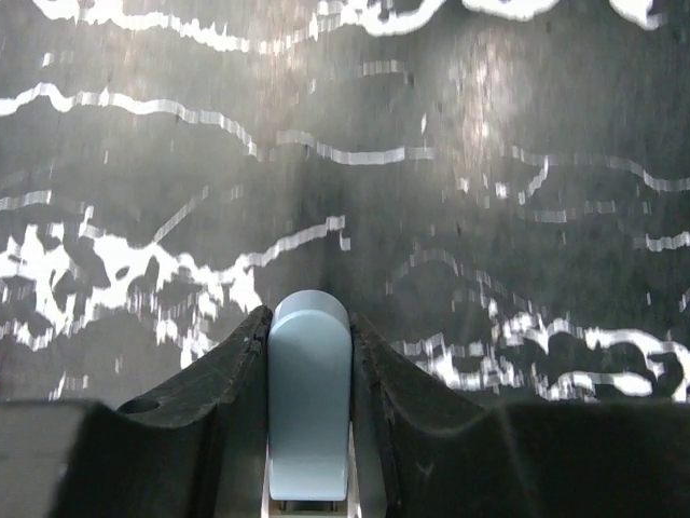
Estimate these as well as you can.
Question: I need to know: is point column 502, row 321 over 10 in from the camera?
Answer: No

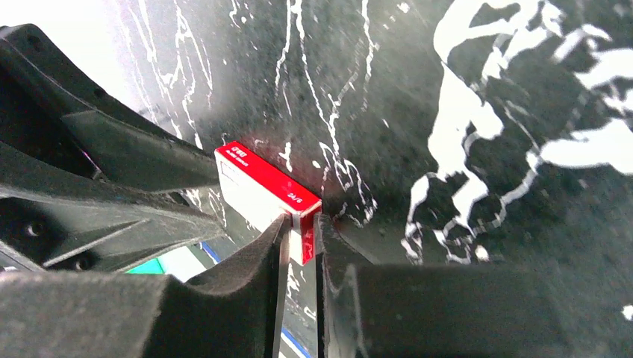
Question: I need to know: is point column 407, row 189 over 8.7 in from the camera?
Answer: No

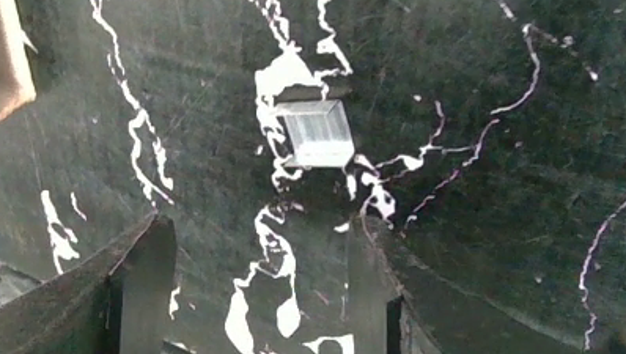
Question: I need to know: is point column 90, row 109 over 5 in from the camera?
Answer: Yes

